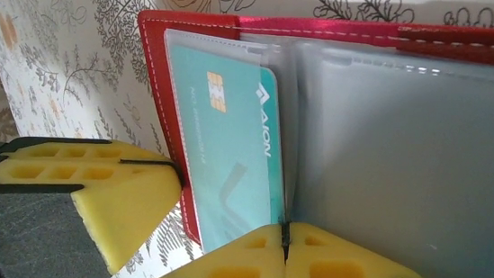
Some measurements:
- The teal card @ column 228, row 153 — how far ahead of the fingertips along the approach axis? Roughly is fine. Don't use digits.
- two centimetres
- I need to line up with the grey-blue inner page @ column 423, row 162. How far sideways? Roughly is fine. Don't use digits.
- right three centimetres
- In image space from the wrist cam, does the gripper go up or down toward the grey-blue inner page @ column 423, row 162?
- up
- Please report the distance between the lens and the grey-blue inner page @ column 423, row 162. Roughly is fine. Don't use digits.
- seven centimetres
